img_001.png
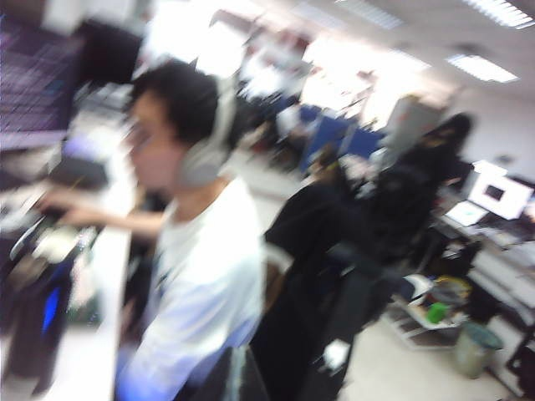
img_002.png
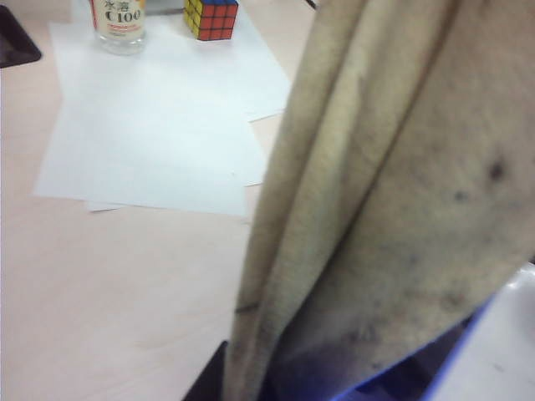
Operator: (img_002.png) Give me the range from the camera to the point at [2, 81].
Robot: 0.38 meters
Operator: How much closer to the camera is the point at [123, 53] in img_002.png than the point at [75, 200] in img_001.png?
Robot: 0.68 meters
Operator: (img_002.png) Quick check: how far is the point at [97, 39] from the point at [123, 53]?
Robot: 0.04 meters
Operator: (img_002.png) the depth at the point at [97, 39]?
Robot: 0.46 meters
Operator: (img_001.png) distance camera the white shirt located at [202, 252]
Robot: 0.77 meters
